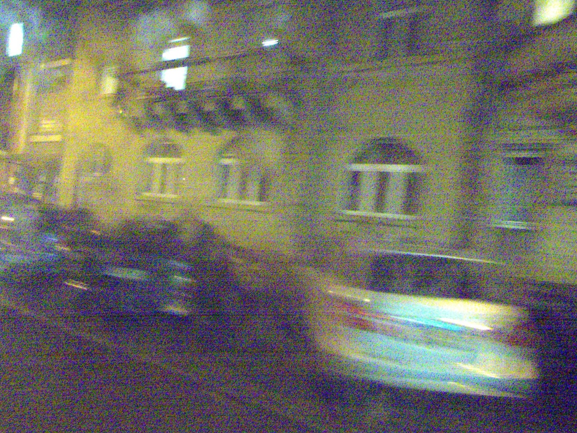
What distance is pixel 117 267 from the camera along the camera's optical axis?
4932 mm

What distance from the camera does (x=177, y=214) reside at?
12.7m

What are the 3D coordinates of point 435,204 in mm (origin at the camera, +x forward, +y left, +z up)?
(9544, -3319, 240)

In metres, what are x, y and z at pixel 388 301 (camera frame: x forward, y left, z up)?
(3.52, -0.84, -0.69)

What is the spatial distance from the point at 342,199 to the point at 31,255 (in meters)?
7.21

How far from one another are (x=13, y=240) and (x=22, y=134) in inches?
581

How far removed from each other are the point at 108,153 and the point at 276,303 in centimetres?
1120

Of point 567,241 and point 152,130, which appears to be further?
point 152,130

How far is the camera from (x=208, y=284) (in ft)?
19.6

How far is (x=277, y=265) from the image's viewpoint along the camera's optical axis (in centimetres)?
1090

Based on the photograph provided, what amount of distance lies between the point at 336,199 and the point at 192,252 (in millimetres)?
5993

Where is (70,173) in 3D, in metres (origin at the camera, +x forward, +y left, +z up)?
(16.31, 8.99, 1.72)

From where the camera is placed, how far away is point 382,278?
3580mm

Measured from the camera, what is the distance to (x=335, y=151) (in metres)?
10.8

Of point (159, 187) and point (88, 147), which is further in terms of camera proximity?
point (88, 147)

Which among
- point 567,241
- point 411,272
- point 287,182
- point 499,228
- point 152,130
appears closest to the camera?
point 411,272

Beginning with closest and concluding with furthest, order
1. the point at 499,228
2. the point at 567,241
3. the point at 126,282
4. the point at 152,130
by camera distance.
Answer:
1. the point at 126,282
2. the point at 567,241
3. the point at 499,228
4. the point at 152,130

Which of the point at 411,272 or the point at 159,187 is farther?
the point at 159,187

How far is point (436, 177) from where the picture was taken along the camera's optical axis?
9596 millimetres

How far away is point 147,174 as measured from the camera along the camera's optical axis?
14.2m

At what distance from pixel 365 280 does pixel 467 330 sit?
92cm

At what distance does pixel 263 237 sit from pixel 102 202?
27.1 feet

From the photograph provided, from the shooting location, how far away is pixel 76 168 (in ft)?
53.5
